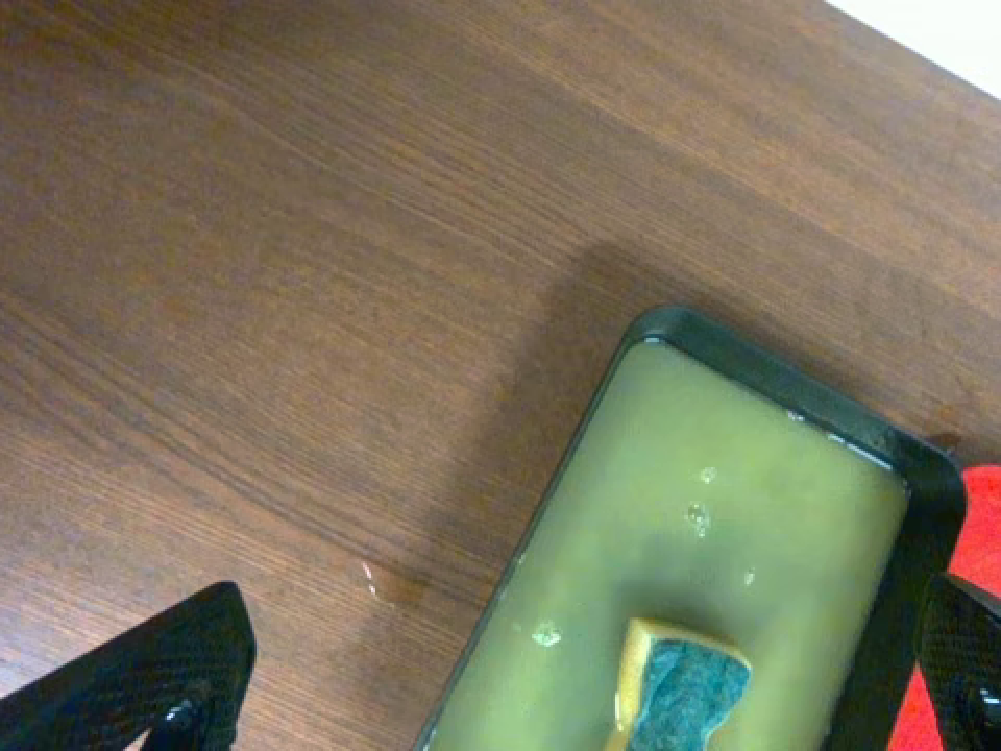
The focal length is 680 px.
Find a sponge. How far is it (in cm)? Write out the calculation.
Position in the image: (682, 668)
Edges: (619, 683), (737, 702)
Span in pixels = √((737 − 619)² + (702 − 683)²) = 120 px
Actual span ≈ 5.3 cm
Depth = focal length × actual span ÷ span in pixels = 680 × 5.3 ÷ 120 = 30.0 cm
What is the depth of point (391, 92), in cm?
36.5
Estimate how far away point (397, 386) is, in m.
0.332
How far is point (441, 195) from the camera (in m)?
0.358
